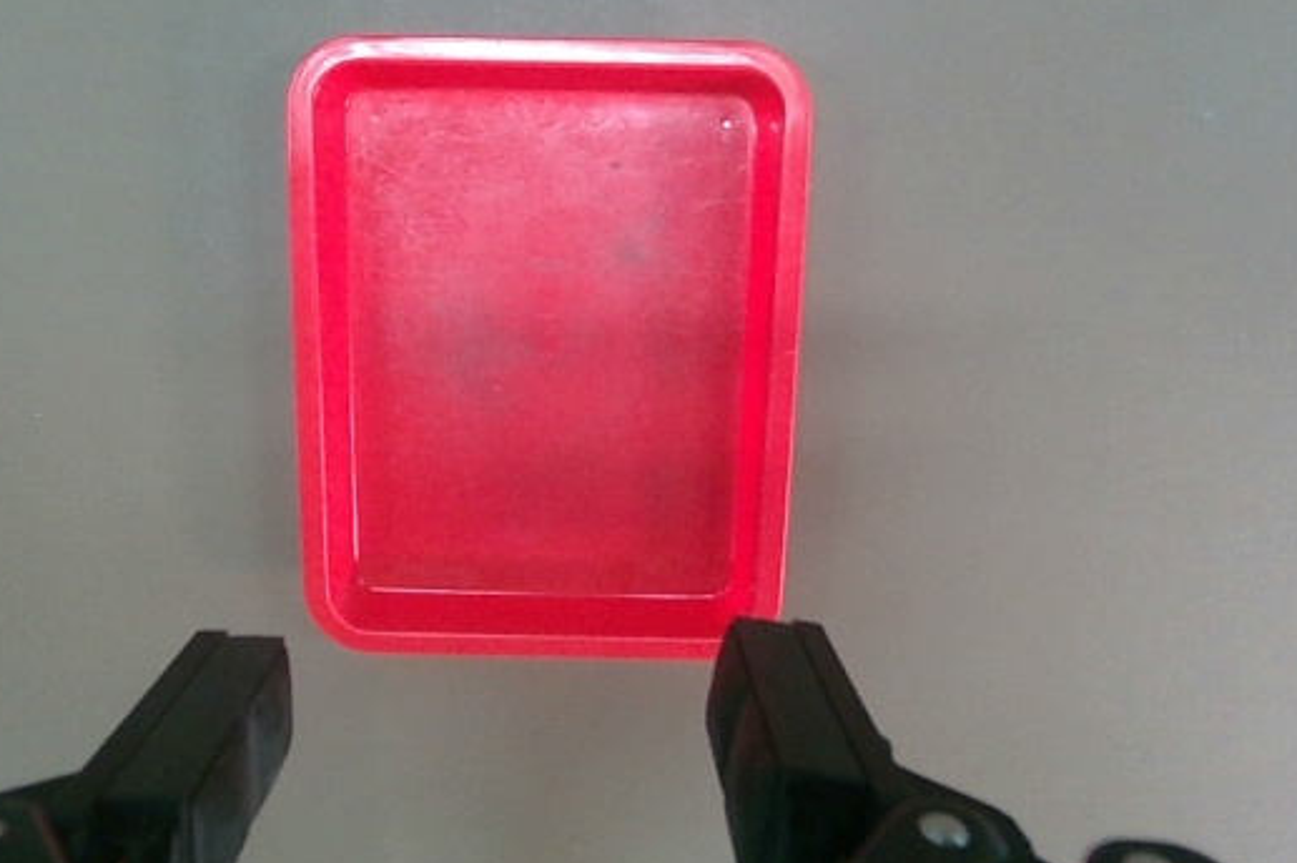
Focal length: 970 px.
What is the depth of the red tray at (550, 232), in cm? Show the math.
Real size ~ 32.9 cm
Edge pixels: (541, 652), (550, 40)
Size in the image = sqrt((550 - 541)**2 + (652 - 40)**2) = 612 px
Distance = focal length * real size / size in the image = 970 * 32.9 / 612 = 52.1 cm
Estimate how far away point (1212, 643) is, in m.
0.56
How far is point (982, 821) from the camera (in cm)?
12.4
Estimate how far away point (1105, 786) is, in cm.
58.3
